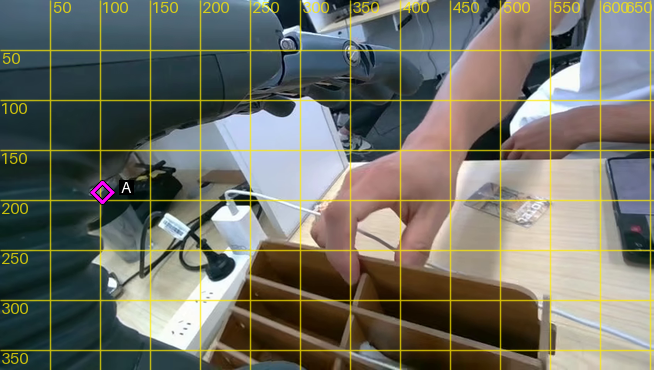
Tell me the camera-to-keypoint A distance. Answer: 0.522 m from the camera.
